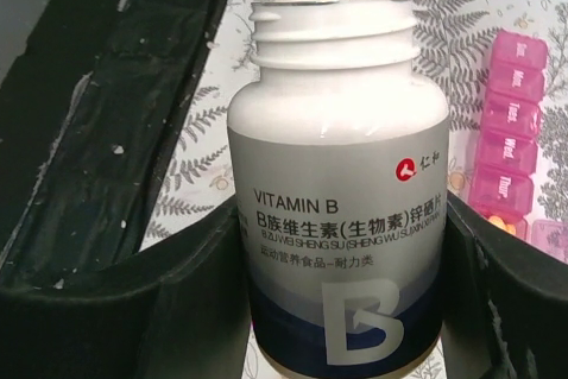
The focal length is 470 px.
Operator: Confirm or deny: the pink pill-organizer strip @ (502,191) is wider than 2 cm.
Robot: Yes
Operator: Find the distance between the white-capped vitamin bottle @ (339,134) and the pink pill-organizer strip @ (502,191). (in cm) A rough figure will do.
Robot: roughly 24 cm
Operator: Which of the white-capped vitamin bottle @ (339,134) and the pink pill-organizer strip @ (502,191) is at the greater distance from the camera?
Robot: Looks like the pink pill-organizer strip.
